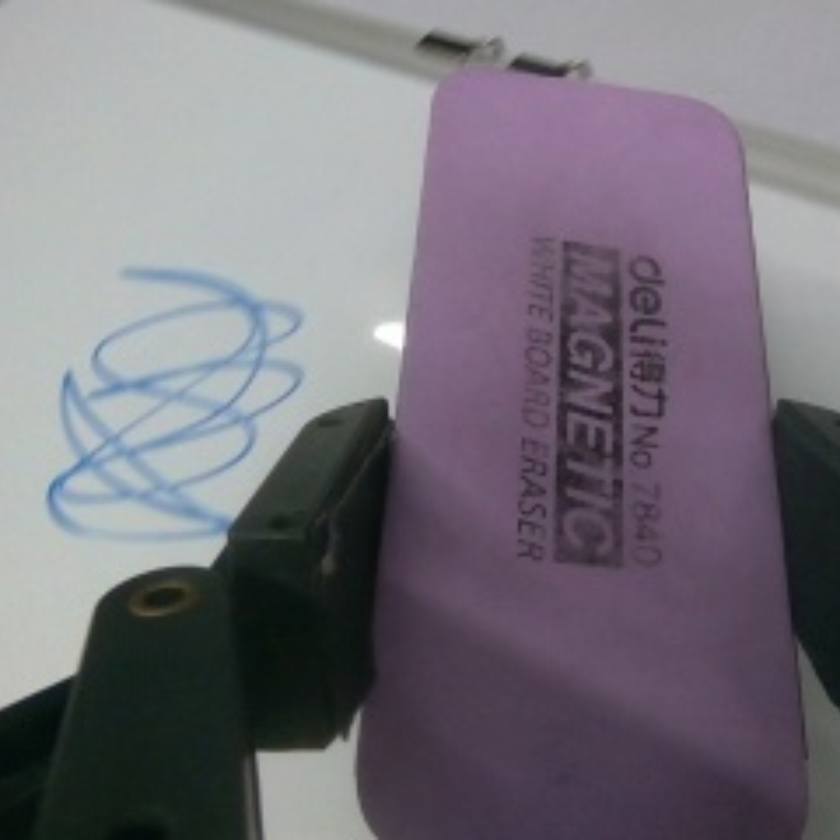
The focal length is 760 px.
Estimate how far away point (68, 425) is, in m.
0.198
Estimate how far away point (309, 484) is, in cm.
7.8
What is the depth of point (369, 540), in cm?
8.4
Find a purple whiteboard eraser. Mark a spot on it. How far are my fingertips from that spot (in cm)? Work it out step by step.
Where the fingertips would meet: at (562, 463), depth ≈ 11.2 cm
Purple whiteboard eraser: at (582, 715), depth ≈ 8.2 cm
Forward = object depth - fingertip depth = 8.2 - 11.2 = -3.0 cm
Right of the fingertips ≈ 0.0 cm
Down from the fingertips ≈ 2.5 cm
Total distance = √(forward² + right² + down²) = √((-3.0)² + 0.0² + 2.5²) = 3.9 cm
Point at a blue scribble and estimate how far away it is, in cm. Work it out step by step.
Position in the image: (162, 425)
Opposite edges: (103, 537), (229, 284)
Size in the image = √((229 - 103)² + (537 - 284)²) = 283 px
True size ≈ 7.4 cm
Depth = focal length · true size / size in the image = 760 · 7.4 / 283 = 19.9 cm
